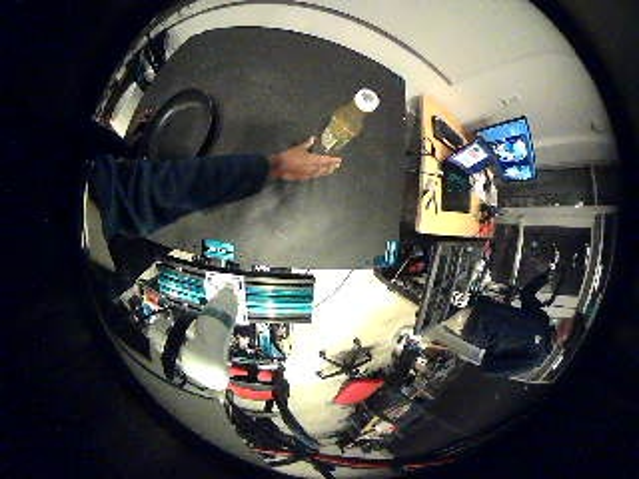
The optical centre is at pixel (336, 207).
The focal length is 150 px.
farther from camera (the bottle located at (346,122) vs pixel (220,158)): the bottle located at (346,122)
distance the bottle located at (346,122) to pixel (482,144): 63.8 cm
farther from camera (pixel (384,72) vs the bench located at (270,88)): pixel (384,72)
depth at pixel (276,98): 37.9 cm
